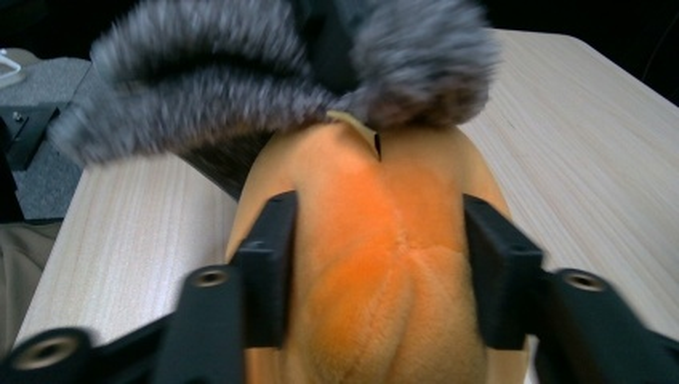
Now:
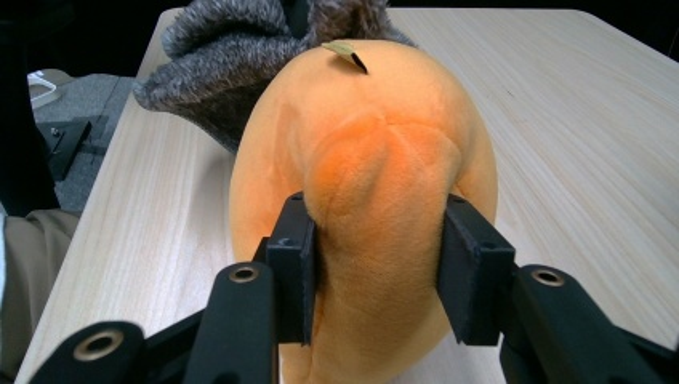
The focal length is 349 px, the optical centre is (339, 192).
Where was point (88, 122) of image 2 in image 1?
[56, 108]
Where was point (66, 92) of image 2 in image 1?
[32, 73]
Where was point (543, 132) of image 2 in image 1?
[544, 168]
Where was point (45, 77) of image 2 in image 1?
[9, 56]
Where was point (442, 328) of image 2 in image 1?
out of view
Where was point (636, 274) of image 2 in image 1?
hidden
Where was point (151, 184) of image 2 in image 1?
[133, 216]
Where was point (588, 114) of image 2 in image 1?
[586, 150]
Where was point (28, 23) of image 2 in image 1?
out of view
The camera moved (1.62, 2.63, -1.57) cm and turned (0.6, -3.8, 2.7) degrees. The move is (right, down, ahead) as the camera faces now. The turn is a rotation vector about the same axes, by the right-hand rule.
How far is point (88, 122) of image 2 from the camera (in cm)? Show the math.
Match in image 1: (56, 108)
Lens distortion: small
With the camera's turn undone = (56, 108) rotated by (-0.6, 3.8, -2.7) degrees = (90, 128)
Shift in y = 128 - 122 = 6 px, too small to triangulate
Depth ≈ 126.4 cm
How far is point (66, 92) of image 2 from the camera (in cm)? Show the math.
Match in image 1: (32, 73)
Lens distortion: small
With the camera's turn undone = (32, 73) rotated by (-0.6, 3.8, -2.7) degrees = (67, 97)
Shift in y = 97 - 92 = 5 px, too small to triangulate
Depth ≈ 139.9 cm
